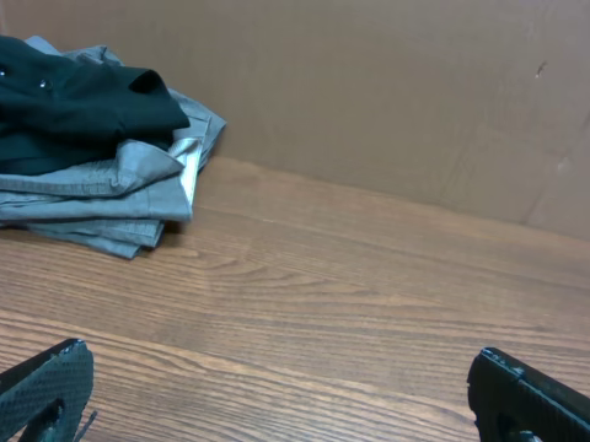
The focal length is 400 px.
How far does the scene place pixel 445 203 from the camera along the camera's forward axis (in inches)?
24.80

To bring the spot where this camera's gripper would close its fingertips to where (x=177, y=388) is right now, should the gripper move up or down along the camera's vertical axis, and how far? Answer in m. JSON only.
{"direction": "down", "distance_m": 0.079}

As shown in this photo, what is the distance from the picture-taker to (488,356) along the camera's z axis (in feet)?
0.294

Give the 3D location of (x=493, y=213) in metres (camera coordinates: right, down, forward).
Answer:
(0.312, -0.013, 0.635)

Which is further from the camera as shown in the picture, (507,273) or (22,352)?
(507,273)

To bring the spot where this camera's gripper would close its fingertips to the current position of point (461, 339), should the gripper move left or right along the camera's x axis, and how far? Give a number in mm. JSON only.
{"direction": "right", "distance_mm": 158}

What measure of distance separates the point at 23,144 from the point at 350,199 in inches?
15.76

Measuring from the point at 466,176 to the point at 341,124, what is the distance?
20.6 cm

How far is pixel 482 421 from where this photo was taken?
91 millimetres

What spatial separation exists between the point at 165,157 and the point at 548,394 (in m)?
0.386

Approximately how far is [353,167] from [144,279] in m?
0.366

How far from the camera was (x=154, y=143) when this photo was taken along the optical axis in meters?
0.406

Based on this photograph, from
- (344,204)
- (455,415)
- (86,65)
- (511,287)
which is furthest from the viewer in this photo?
(344,204)

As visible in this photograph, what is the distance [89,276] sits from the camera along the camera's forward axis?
1.096ft

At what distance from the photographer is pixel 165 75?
0.552m

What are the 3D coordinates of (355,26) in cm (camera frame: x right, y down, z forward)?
(7.7, -24.7, 50.7)

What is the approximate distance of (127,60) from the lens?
0.545m

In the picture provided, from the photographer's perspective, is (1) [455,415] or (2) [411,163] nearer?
(1) [455,415]

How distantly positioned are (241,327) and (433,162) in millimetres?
408

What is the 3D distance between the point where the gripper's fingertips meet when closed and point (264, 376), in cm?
21.1

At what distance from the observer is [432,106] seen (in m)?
0.554

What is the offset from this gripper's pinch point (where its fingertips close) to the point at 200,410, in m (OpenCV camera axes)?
(-0.057, 0.089, 0.161)

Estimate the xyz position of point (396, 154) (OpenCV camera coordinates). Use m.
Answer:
(0.149, -0.099, 0.593)

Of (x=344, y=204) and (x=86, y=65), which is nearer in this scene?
(x=86, y=65)

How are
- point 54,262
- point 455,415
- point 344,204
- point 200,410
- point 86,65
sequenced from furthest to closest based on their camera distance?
point 344,204 → point 86,65 → point 54,262 → point 455,415 → point 200,410

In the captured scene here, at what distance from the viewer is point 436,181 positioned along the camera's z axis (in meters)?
0.612

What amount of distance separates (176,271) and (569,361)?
37.9 centimetres
